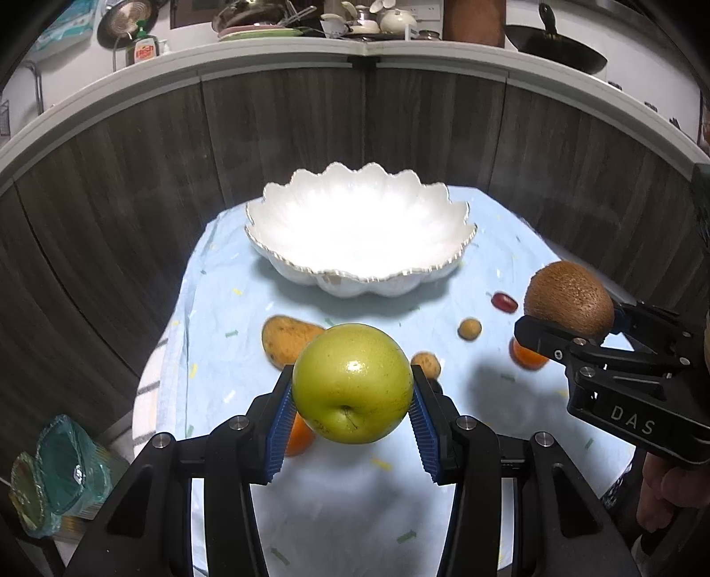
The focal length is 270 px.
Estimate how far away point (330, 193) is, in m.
0.409
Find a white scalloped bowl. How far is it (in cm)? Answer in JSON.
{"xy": [351, 233], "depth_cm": 38.2}
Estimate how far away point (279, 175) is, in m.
0.573
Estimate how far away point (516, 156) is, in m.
0.436
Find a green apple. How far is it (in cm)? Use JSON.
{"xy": [353, 381], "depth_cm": 8.5}
